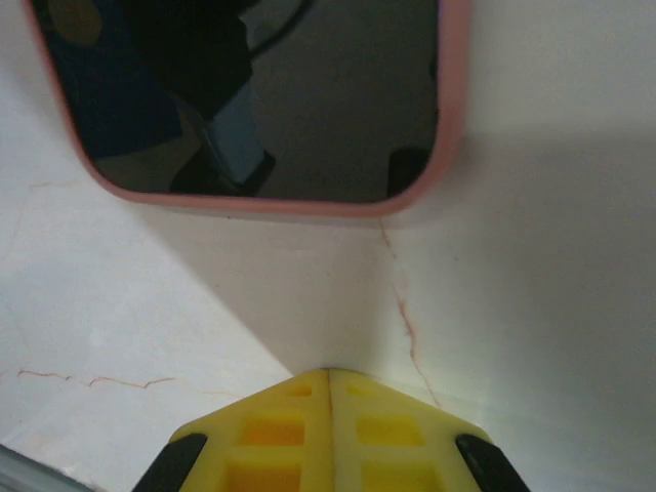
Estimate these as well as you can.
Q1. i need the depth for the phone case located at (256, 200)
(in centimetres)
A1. about 7.2 cm

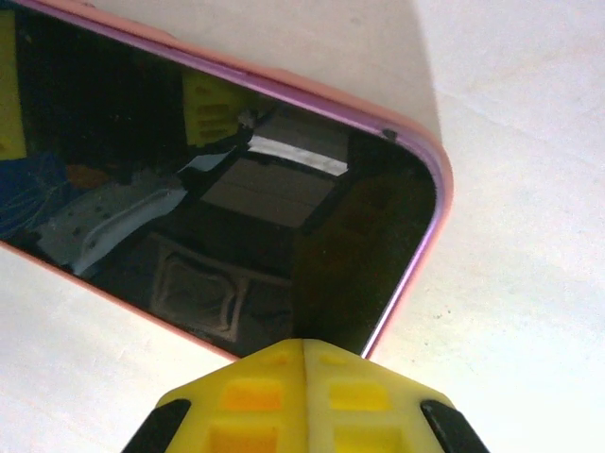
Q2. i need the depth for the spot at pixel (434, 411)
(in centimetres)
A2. about 6.1 cm

